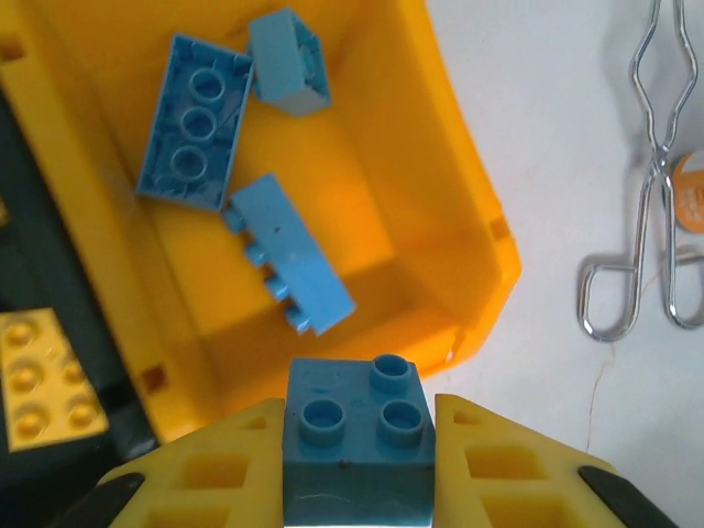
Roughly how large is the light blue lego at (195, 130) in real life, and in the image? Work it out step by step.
Physical span ~ 6.3 cm
Edges: (178, 201), (216, 47)
Apparent span = sqrt((216 - 178)**2 + (201 - 47)**2) = 159 px
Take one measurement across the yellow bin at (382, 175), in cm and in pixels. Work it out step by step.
Physical span ~ 11.8 cm
Edges: (74, 240), (453, 96)
Apparent span = sqrt((453 - 74)**2 + (240 - 96)**2) = 405 px
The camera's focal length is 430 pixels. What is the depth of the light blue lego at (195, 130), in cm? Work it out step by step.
Depth = focal length * physical span / apparent span = 430 * 6.3 / 159 = 17.0 cm
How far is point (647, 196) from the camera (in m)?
0.256
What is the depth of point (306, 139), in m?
0.200
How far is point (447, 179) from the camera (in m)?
0.150
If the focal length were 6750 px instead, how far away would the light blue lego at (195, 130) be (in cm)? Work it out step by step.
Depth = focal length * physical span / apparent span = 6750 * 6.3 / 159 = 267.5 cm
